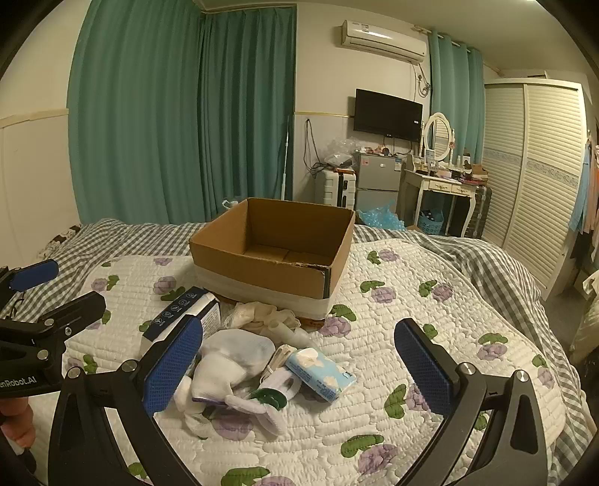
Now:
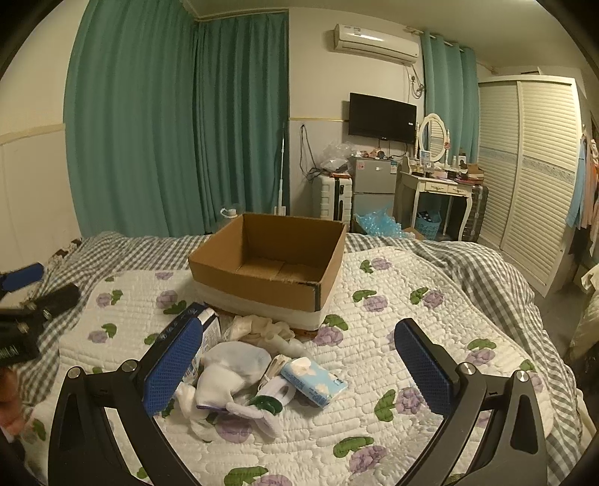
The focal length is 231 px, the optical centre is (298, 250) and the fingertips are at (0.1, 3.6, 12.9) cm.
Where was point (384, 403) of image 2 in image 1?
[394, 399]
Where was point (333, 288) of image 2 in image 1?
[340, 277]
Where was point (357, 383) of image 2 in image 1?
[366, 377]
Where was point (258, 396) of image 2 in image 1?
[260, 389]
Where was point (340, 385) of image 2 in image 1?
[349, 379]
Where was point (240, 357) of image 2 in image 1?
[242, 346]
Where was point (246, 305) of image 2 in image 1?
[249, 291]
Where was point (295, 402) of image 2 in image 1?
[301, 396]
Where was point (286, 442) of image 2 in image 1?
[289, 440]
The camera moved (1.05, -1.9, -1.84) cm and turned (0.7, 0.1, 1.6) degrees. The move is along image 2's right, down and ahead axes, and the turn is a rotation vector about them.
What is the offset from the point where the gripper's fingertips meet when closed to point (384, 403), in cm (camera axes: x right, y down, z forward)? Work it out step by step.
In image 1: (394, 399)
Lens distortion: too large to triangulate
Depth by eye ≈ 23.8 cm
Right of the camera ≈ 11.2 cm
Down from the camera ≈ 20.1 cm
Offset = (right, down, depth) - fingertips = (11.2, 20.1, 23.8) - (0.1, 3.6, 12.9) = (11.1, 16.5, 10.9) cm
Between the fingers? no
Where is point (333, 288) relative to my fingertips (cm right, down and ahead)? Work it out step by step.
In image 1: (340, 277)
Lens distortion: small
Corrected for the turn = (340, 277) rotated by (-0.7, -0.1, -1.6) degrees = (340, 279)
Shift in y = 279 - 288 = -9 px, too small to triangulate
Depth by eye ≈ 36.1 cm
Right of the camera = (x - centre x) * depth / focal length = (333 - 298) * 36.1 / 231 = 5.5 cm
Down from the camera = (y - centre y) * depth / focal length = (288 - 250) * 36.1 / 231 = 5.9 cm
Offset = (right, down, depth) - fingertips = (5.5, 5.9, 36.1) - (0.1, 3.6, 12.9) = (5.4, 2.3, 23.2) cm
Between the fingers? no
